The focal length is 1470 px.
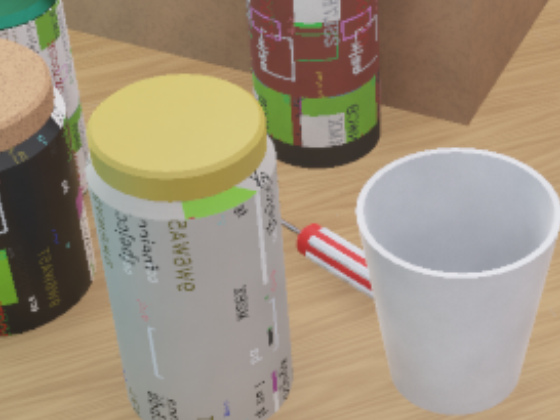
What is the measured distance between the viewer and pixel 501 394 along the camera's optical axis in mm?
670

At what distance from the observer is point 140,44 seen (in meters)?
0.92

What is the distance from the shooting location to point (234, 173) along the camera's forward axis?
58.2 cm

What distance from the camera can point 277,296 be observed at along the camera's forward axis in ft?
2.09

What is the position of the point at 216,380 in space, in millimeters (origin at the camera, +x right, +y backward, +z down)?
(-27, -639, 73)

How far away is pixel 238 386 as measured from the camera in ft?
2.12

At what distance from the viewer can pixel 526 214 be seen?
661 millimetres

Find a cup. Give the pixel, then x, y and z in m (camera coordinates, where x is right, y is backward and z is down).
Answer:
(458, 228), at (0.083, -0.687, 0.008)

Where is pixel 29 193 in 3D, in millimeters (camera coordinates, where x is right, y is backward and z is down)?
(-110, -683, -7)

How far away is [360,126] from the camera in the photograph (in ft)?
2.67

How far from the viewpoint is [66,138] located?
0.70 metres

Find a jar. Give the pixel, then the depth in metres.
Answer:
(191,253), 0.593 metres
